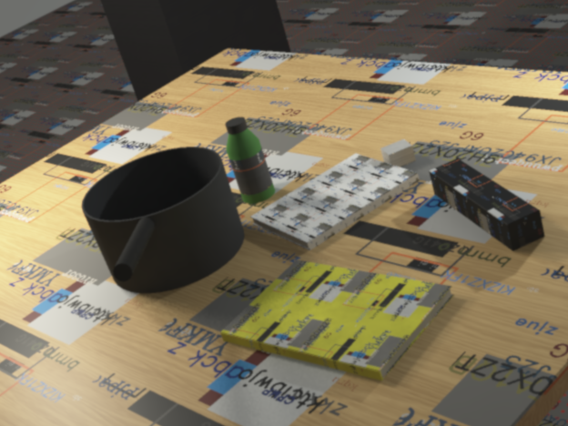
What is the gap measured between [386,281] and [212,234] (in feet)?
0.85

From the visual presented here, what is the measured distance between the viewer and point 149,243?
131.1 centimetres

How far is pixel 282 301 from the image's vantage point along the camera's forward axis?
122.5cm

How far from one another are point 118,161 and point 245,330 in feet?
2.23

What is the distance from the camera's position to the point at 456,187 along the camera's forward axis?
1.30m

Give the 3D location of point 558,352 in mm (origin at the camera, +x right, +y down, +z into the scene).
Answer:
(275, 140, 1028)

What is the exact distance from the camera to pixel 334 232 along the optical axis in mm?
1354

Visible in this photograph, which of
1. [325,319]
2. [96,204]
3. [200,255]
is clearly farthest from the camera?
[96,204]

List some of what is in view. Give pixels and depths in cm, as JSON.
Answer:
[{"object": "book", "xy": [339, 318], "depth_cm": 116.3}, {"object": "bottle", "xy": [248, 162], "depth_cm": 146.7}, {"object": "block", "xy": [399, 153], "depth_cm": 146.3}, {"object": "box", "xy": [487, 204], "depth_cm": 124.0}]

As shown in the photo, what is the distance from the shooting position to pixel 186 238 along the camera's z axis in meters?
1.32

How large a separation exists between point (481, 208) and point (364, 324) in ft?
0.73

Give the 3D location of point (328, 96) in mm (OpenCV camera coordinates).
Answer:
(77, -205, 1781)

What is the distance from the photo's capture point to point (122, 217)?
1.47 meters

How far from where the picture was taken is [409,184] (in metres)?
1.41

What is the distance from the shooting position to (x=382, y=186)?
1409mm

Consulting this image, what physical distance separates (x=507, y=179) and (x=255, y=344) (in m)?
0.42

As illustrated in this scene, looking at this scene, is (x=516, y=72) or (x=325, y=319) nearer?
(x=325, y=319)

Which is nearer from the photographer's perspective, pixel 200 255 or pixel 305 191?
pixel 200 255
